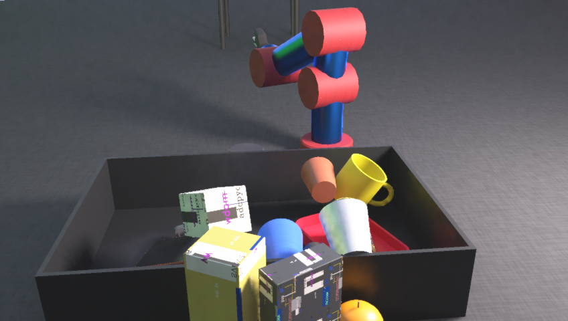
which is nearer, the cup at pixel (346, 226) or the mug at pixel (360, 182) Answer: cup
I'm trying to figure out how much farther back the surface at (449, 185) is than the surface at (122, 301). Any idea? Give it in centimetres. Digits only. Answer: 47.5
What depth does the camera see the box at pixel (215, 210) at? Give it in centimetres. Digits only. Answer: 75.4
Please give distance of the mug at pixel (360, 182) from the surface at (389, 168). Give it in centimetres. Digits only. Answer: 15.7
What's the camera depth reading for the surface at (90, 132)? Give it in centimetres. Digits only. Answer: 152.0
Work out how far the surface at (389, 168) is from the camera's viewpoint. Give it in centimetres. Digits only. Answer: 110.0
